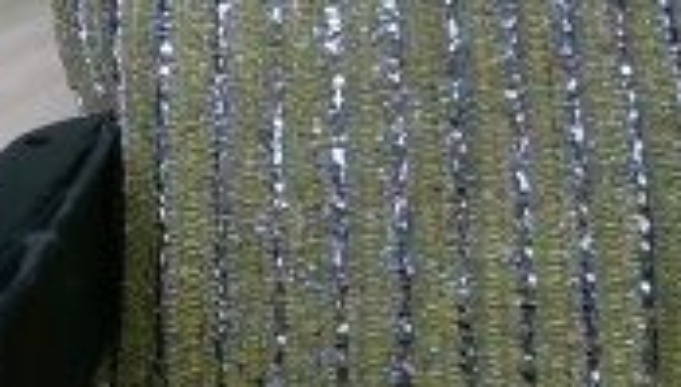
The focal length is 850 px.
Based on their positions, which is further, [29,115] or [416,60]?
[29,115]

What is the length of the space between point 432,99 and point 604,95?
0.56 inches

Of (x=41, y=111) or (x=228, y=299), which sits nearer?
(x=228, y=299)

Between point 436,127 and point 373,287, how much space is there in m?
0.014

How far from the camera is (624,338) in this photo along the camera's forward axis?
0.228 feet

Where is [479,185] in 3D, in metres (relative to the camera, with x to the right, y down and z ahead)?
(0.011, -0.001, 0.071)

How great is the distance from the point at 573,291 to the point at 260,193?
2.7 centimetres

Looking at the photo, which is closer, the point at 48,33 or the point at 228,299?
the point at 228,299

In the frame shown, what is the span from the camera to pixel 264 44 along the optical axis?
7.1 cm

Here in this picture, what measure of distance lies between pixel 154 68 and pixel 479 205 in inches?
1.17

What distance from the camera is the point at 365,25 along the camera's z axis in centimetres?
7.0

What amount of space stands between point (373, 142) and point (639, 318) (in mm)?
26

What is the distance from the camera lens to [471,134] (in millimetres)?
71

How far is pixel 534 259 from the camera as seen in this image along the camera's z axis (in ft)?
0.230

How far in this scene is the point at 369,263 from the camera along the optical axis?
0.071 metres

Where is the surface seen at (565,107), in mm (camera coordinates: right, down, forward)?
(19, -7, 70)

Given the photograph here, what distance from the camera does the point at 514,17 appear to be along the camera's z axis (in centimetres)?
7.0

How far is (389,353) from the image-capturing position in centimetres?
7.1

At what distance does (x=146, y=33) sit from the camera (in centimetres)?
7.2

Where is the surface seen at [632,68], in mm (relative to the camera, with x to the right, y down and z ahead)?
(24, -10, 70)
